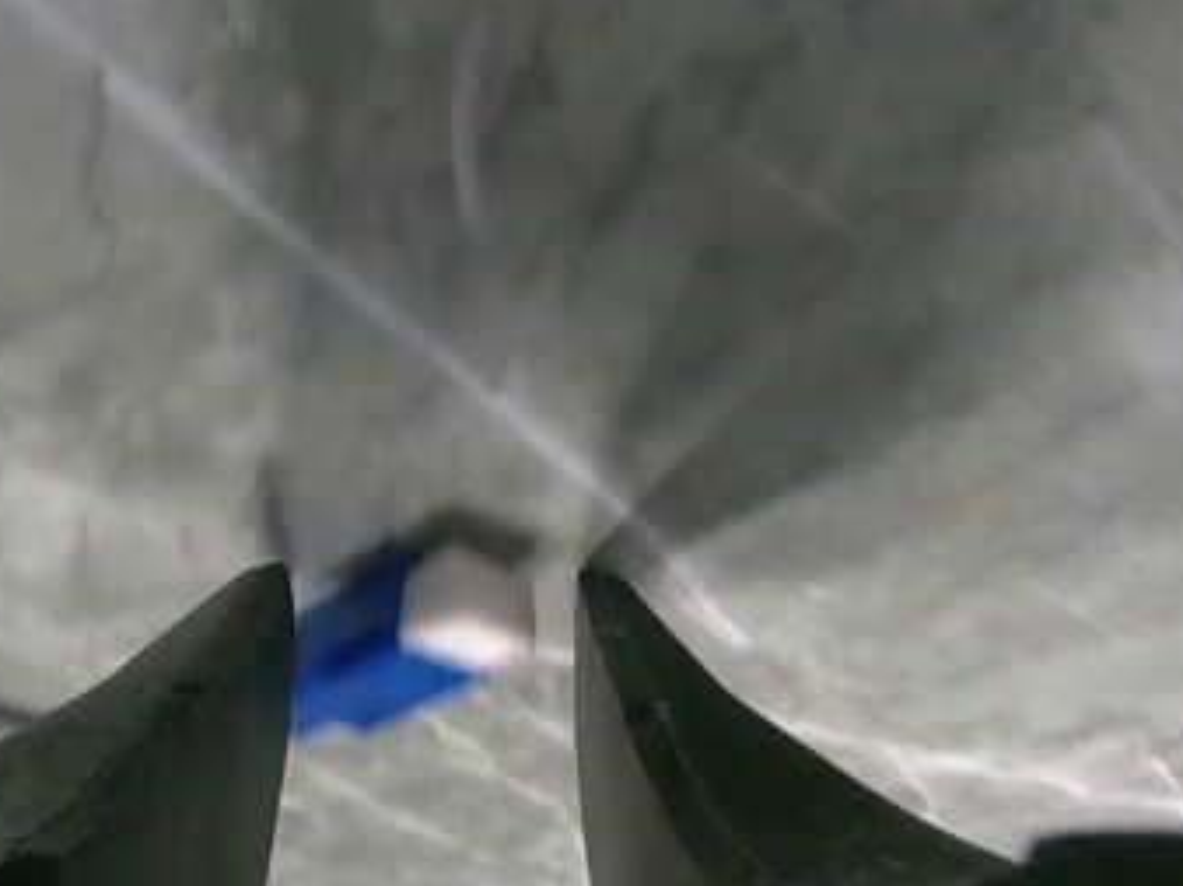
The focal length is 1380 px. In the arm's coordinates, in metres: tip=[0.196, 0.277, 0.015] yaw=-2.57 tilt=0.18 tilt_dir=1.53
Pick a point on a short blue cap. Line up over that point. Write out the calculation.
Short blue cap: pixel (355, 646)
Spot straight below the gripper: (429, 604)
Offset right in the image ≈ -0.008 m
Offset up in the image ≈ 0.001 m
Image right, in the arm's axes = (cos(yaw), sin(yaw)) = (cos(-2.57), sin(-2.57)) = (-0.841, -0.541)
Image up, in the arm's axes = (-sin(yaw), cos(yaw)) = (0.541, -0.841)
Move = offset right × image right + offset up × image up = -0.008 × (-0.841, -0.541) + 0.001 × (0.541, -0.841) = (0.007, 0.003) m
Goal = tip + move = (0.196, 0.277) + (0.007, 0.003) = (0.203, 0.280) m
Length of the move = √(0.007² + 0.003²) = 0.008 m
Lined up before the move (within 0.02 m)? 0.008 < 0.02, so yes
